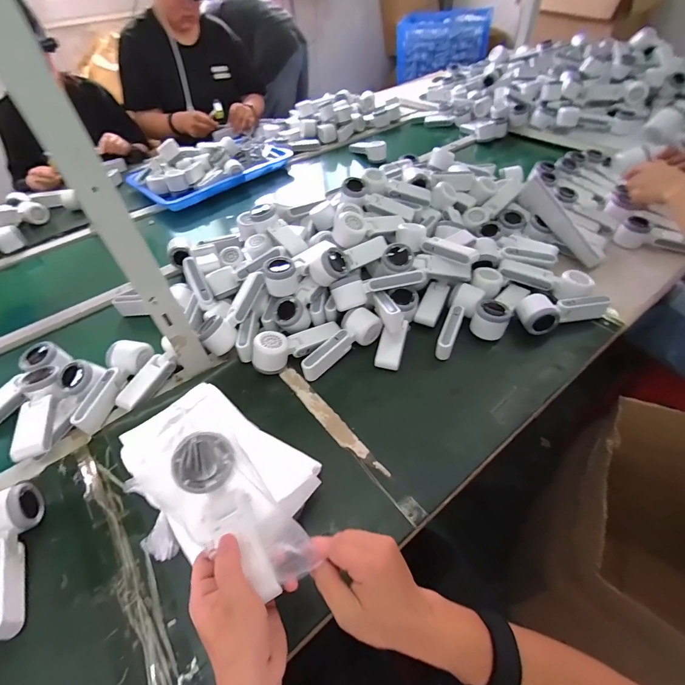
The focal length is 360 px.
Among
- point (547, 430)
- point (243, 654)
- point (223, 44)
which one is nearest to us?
point (243, 654)

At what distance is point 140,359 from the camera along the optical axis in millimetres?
638

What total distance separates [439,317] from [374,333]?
131 millimetres

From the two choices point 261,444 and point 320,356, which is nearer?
point 261,444

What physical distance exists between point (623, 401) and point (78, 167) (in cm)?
97.0

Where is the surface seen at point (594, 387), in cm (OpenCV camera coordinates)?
(73.8, 13.1, 105.7)

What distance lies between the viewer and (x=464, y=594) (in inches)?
26.37

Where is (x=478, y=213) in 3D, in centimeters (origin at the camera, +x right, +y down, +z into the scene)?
(30.9, -29.3, 82.1)

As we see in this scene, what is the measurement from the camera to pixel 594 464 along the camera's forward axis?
702mm

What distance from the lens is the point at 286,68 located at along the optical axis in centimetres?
182.0

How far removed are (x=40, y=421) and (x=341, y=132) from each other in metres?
1.280

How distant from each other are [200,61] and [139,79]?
0.880 feet

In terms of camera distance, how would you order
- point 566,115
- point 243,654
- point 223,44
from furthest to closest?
point 223,44
point 566,115
point 243,654

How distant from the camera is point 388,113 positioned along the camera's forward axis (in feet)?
4.549

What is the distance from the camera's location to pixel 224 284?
69.8 cm

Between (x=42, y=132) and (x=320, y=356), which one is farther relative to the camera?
(x=320, y=356)

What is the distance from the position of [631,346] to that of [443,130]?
3.337ft

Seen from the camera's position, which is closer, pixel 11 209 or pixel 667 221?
pixel 667 221

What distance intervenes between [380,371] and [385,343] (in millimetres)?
50

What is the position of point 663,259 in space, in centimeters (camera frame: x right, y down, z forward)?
(67.9, -17.7, 76.4)

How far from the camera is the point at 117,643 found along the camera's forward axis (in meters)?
0.398

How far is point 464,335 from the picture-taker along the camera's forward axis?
0.664 meters

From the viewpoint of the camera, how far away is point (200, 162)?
110.1cm
